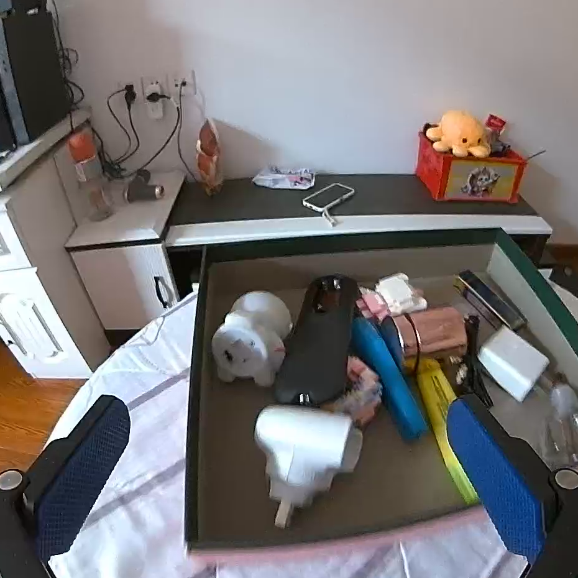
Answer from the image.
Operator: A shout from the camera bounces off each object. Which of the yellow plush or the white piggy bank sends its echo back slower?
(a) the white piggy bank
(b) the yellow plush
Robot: (b)
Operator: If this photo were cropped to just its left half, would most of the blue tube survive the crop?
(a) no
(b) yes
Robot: (a)
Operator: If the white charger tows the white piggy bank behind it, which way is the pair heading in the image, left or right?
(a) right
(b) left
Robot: (a)
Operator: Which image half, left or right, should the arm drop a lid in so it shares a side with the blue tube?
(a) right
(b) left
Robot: (a)
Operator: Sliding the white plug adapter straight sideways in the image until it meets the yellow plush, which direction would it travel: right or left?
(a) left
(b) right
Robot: (b)
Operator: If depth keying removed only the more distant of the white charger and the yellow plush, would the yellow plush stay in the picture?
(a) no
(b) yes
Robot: (a)
